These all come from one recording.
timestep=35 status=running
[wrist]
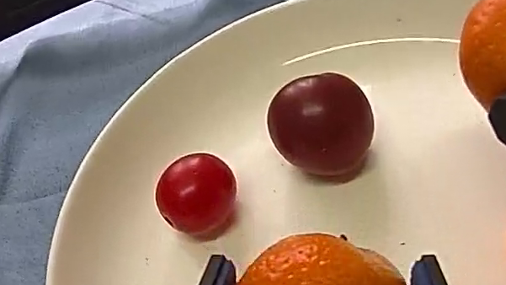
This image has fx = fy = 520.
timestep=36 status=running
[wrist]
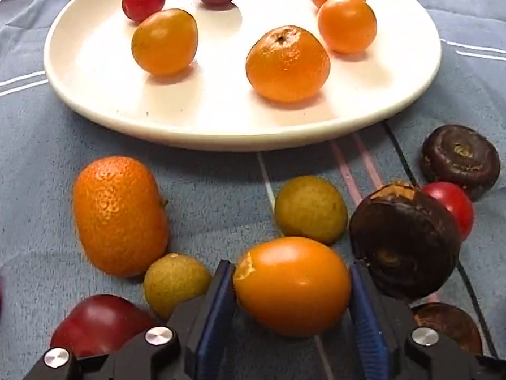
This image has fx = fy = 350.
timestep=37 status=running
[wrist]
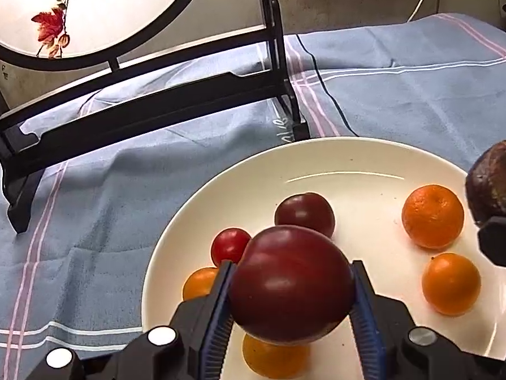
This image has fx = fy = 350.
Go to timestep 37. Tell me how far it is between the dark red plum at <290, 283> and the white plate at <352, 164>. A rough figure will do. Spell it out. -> twenty-one centimetres
